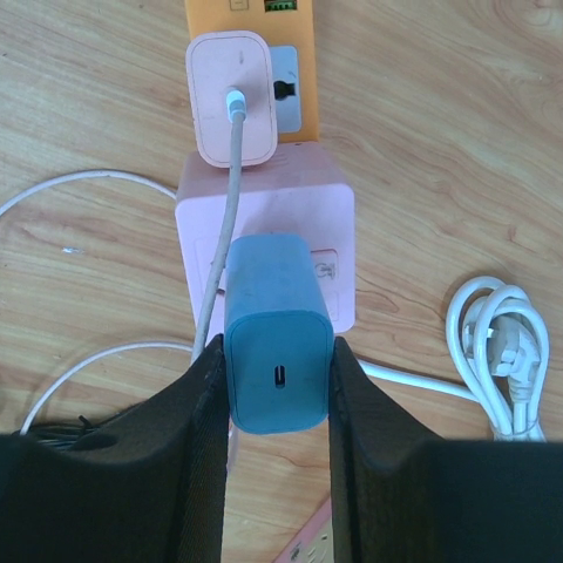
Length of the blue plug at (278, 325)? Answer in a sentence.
Measured end to end, the blue plug at (278, 325) is approximately 6.0 cm.
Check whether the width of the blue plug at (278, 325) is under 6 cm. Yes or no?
Yes.
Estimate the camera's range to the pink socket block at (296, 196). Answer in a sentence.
The distance from the camera to the pink socket block at (296, 196) is 16.5 cm.
